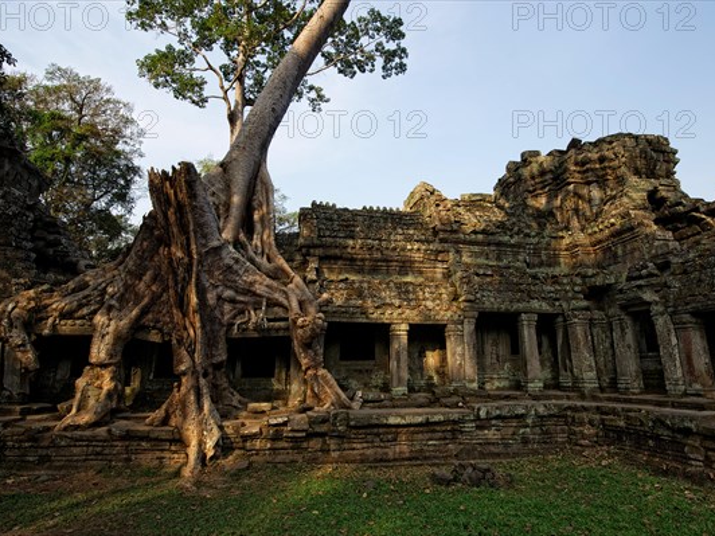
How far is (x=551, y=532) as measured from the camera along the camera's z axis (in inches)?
174

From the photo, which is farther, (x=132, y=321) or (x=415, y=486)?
(x=132, y=321)

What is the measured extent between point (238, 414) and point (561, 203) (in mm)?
14183

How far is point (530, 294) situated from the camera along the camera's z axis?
11850mm

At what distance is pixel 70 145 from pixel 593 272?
22.6 meters

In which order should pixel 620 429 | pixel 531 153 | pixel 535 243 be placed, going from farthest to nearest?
1. pixel 531 153
2. pixel 535 243
3. pixel 620 429

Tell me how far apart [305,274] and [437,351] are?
453 centimetres

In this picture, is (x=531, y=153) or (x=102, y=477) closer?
(x=102, y=477)

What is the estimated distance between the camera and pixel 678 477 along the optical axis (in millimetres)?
6389

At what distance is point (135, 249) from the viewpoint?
8.10 metres

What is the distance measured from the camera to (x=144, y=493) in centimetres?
571

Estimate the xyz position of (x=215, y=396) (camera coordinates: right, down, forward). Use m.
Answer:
(-2.54, 2.32, 8.02)

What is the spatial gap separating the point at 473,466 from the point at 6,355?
9.52 m

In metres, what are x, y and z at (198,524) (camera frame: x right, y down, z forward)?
(-1.66, 2.69, 4.68)

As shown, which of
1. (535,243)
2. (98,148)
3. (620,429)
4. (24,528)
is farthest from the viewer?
(98,148)

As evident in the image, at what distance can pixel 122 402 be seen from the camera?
8.43m

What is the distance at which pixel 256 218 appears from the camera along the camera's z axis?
11.1 m

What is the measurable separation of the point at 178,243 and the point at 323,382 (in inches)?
138

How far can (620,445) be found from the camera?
7.78 metres

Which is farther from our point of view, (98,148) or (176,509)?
(98,148)

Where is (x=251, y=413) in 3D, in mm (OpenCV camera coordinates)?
(-1918, 2651, 8123)

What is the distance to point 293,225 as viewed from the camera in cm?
3394

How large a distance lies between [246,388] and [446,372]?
564 cm
